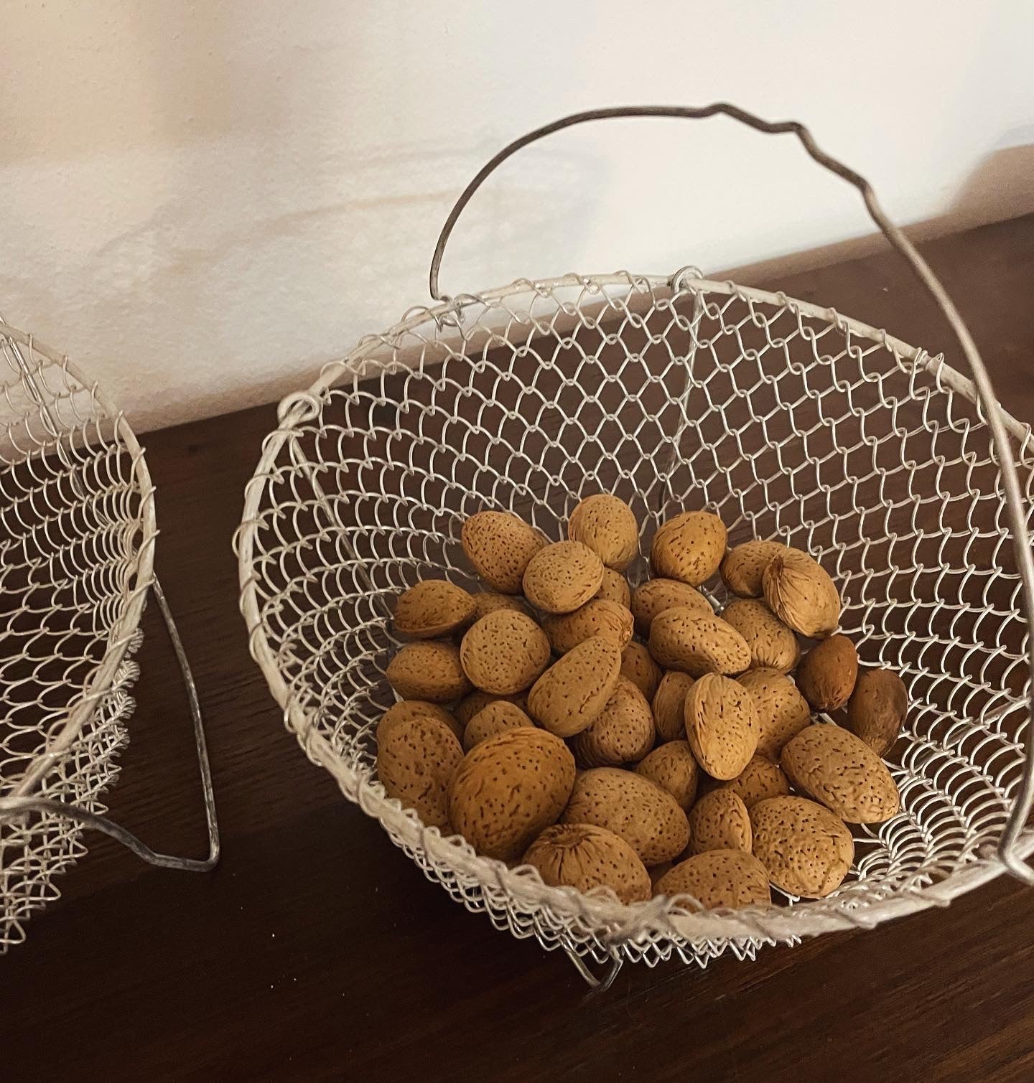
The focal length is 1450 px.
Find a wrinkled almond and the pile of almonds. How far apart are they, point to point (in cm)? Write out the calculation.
Wrinkled almond: at (841, 774), depth ≈ 38.7 cm
Pile of almonds: at (642, 710), depth ≈ 40.1 cm
Gap across the image ≈ 5.4 cm
Depth gap = 40.1 - 38.7 = 1.4 cm
Total distance = √(gap across the image² + depth gap²) = √(5.4² + 1.4²) = 5.6 cm
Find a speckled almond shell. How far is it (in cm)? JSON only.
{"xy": [510, 791], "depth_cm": 35.8}
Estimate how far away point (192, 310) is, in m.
0.506
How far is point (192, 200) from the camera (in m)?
0.472
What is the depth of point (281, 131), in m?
0.465
